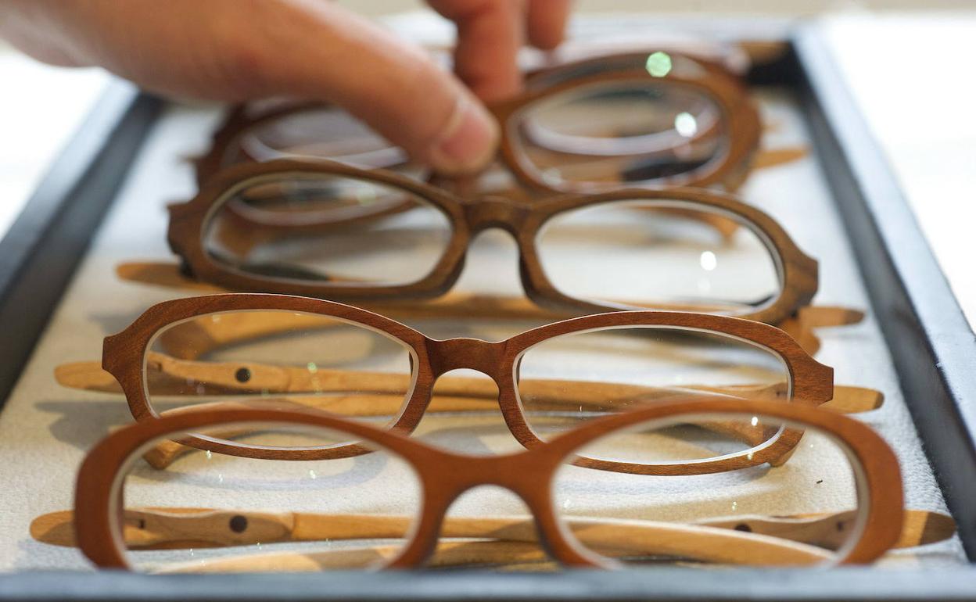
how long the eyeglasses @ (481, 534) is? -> about 16.3 cm
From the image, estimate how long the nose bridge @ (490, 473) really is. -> about 1.6 cm
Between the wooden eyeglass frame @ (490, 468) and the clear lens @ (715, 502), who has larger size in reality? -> the wooden eyeglass frame
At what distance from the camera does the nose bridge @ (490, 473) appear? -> about 24.3 cm
